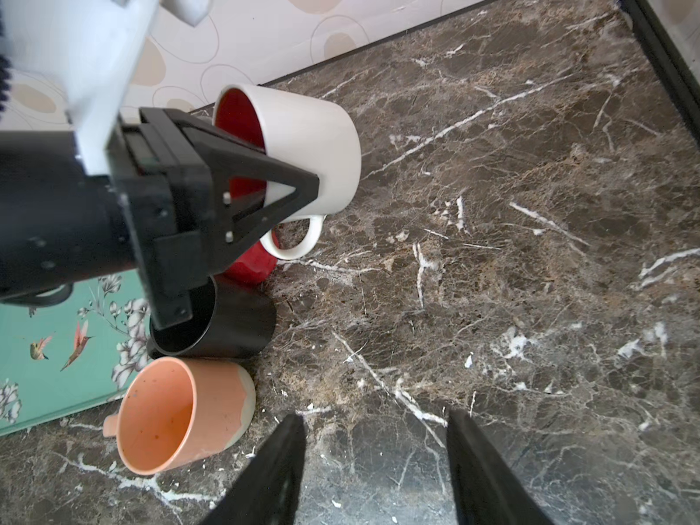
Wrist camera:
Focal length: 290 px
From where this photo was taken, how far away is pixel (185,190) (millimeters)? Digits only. 115
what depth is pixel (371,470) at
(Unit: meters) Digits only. 0.28
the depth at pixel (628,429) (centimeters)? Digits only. 22
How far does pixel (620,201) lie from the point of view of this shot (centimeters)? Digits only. 27
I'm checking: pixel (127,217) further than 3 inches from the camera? Yes
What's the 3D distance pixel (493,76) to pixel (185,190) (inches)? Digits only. 16
